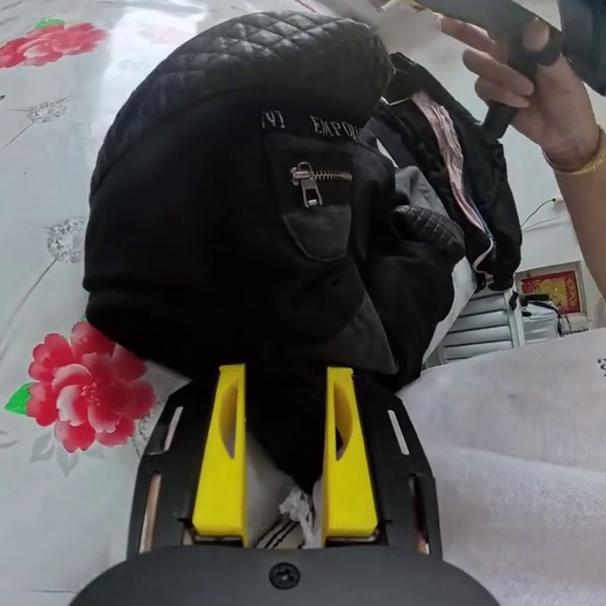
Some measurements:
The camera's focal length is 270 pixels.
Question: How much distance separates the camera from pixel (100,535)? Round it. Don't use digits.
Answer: Nine centimetres

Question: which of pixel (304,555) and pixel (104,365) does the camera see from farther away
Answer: Pixel (104,365)

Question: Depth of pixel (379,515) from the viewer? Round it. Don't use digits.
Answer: Five centimetres

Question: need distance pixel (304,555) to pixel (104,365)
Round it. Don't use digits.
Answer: Fifteen centimetres

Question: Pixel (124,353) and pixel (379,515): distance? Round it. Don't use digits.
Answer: Sixteen centimetres

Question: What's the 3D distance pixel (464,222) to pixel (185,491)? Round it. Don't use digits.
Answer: Eighty-nine centimetres

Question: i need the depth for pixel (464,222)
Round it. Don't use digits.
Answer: Seventy-two centimetres

